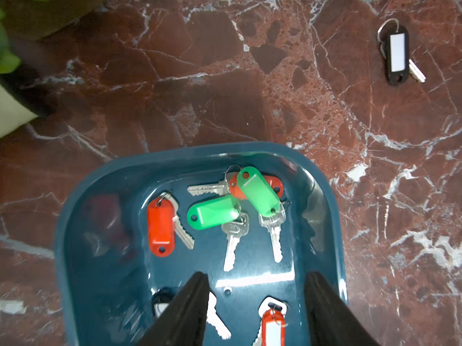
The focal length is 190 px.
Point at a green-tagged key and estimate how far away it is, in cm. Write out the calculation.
Position in the image: (260, 193)
Edges: (241, 170), (275, 213)
Span in the image = √((275 − 241)² + (213 − 170)²) = 55 px
Actual span ≈ 4.7 cm
Depth = focal length × actual span ÷ span in the image = 190 × 4.7 ÷ 55 = 16.2 cm
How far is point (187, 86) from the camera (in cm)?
17.0
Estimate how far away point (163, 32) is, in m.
0.166
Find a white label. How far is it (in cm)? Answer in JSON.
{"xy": [396, 39], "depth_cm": 17.6}
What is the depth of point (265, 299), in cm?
18.3
